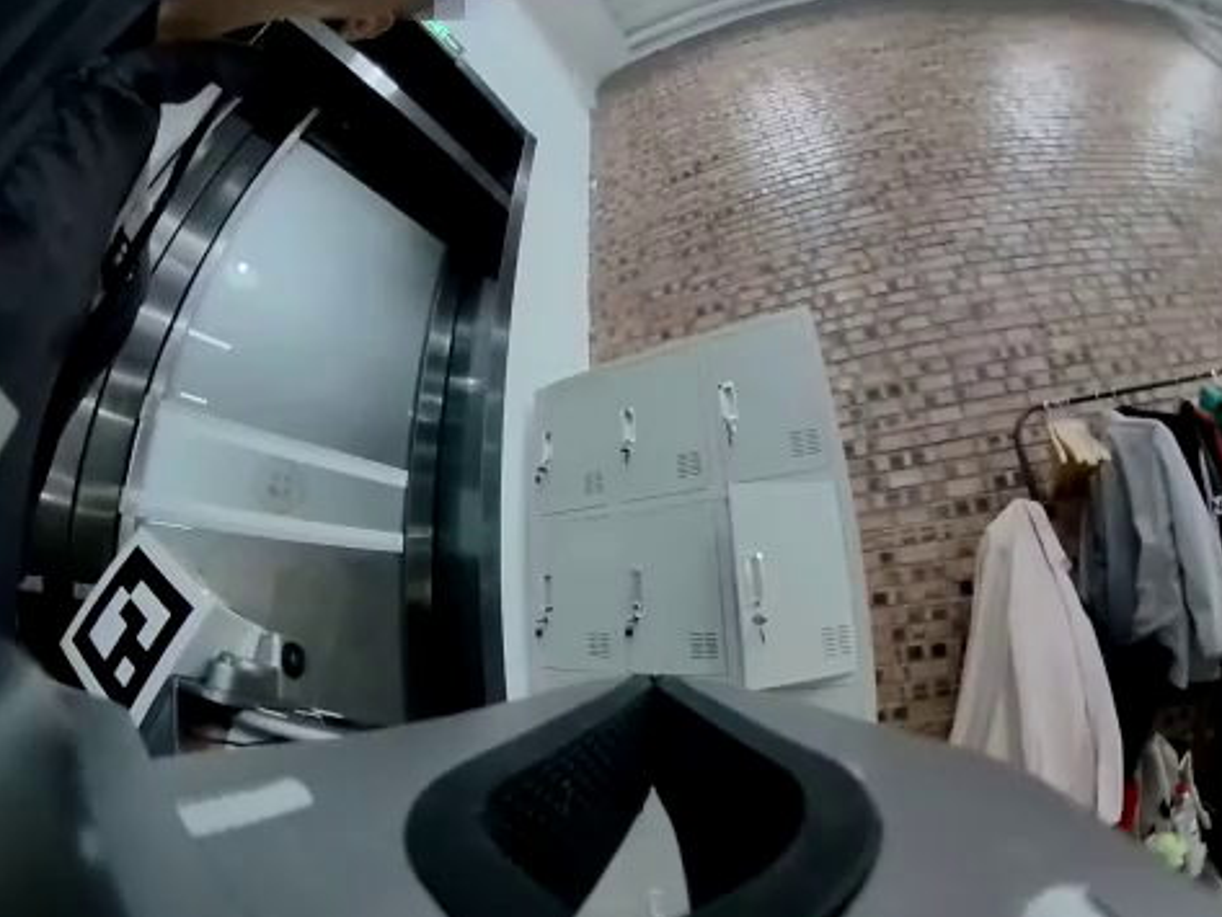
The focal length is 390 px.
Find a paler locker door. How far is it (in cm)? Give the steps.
Position in the image: (791, 582)
Edge pixels: (781, 481), (803, 679)
Span in the image = √((803 - 781)² + (679 - 481)²) = 199 px
Physical span ≈ 41.7 cm
Distance from the camera = focal length · physical span / span in the image = 390 · 41.7 / 199 = 81.7 cm
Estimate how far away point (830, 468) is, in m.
0.854
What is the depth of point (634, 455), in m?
1.069
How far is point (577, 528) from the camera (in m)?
1.089
